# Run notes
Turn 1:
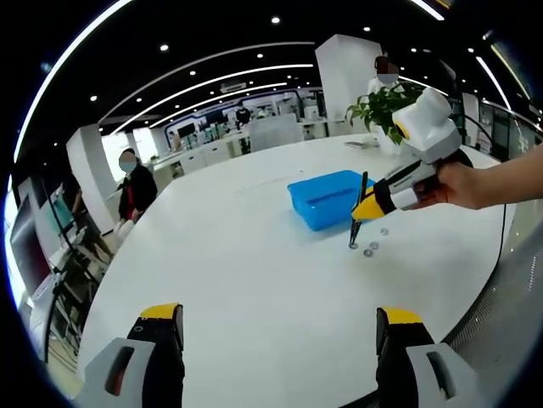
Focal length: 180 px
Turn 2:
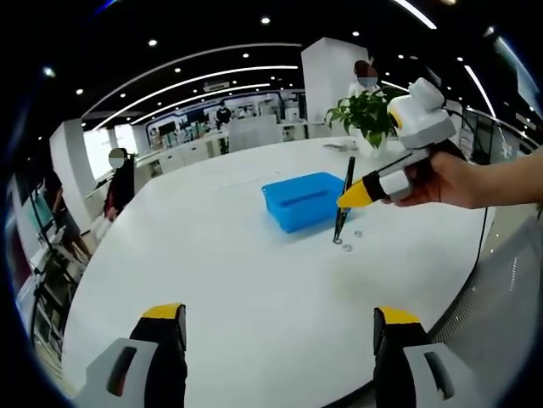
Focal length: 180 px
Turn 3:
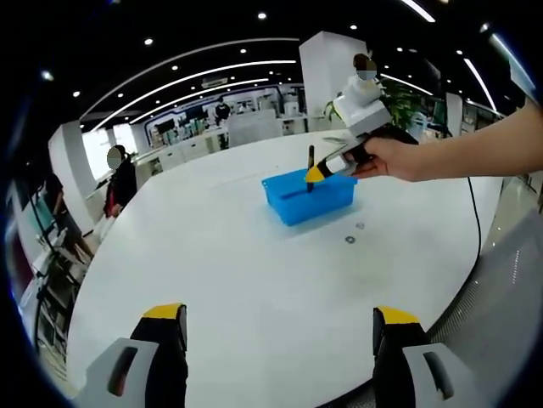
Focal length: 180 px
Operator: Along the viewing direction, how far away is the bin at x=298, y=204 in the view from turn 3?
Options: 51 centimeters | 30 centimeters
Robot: 30 centimeters
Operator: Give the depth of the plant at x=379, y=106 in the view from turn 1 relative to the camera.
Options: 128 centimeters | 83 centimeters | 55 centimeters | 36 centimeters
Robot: 55 centimeters
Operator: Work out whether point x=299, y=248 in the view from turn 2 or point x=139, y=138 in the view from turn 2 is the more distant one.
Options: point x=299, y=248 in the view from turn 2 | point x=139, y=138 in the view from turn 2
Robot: point x=139, y=138 in the view from turn 2
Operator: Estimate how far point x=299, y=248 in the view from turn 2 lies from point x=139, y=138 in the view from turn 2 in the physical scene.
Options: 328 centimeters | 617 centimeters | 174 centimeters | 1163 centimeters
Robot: 617 centimeters
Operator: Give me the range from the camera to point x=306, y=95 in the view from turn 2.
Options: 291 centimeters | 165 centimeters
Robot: 291 centimeters
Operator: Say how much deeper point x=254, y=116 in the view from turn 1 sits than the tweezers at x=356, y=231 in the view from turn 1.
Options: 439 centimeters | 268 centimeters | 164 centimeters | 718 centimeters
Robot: 439 centimeters
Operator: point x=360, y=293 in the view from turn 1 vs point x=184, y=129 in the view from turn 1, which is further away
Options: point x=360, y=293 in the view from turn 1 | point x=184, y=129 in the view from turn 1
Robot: point x=184, y=129 in the view from turn 1
